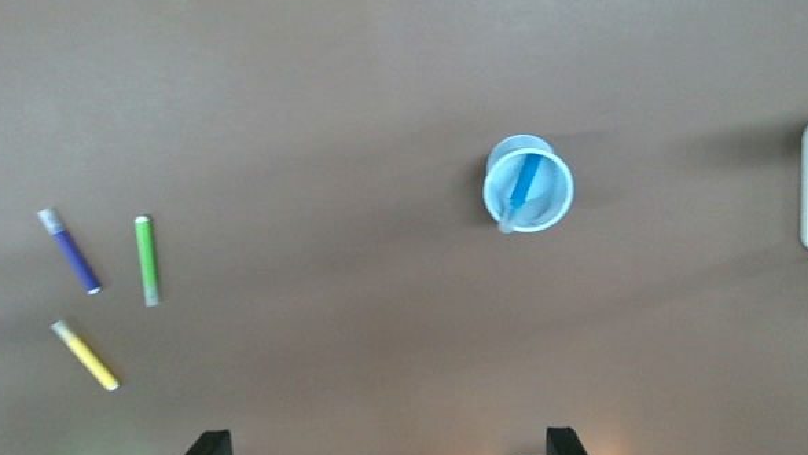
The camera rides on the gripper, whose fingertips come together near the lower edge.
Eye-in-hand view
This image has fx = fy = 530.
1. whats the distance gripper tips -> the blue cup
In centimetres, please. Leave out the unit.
44.0
